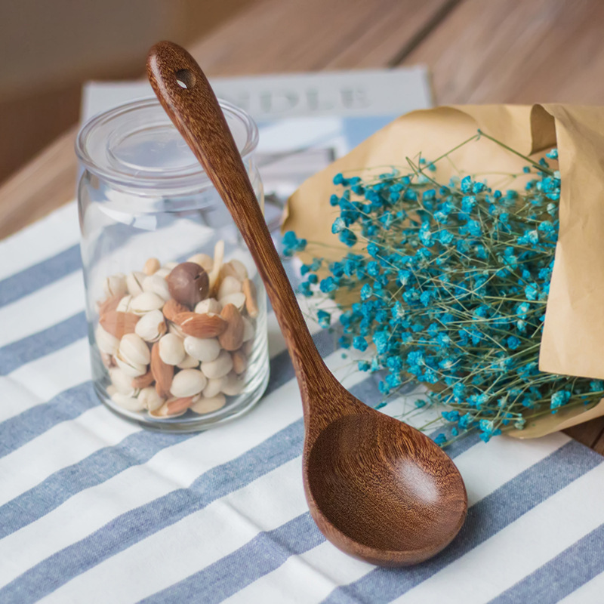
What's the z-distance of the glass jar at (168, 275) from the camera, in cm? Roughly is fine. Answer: 53 centimetres
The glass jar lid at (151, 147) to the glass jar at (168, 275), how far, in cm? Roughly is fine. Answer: 7 centimetres
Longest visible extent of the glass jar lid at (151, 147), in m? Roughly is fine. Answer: 0.09 metres
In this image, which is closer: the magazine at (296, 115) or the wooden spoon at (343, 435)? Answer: the wooden spoon
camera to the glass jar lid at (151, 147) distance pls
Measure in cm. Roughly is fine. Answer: 55 centimetres
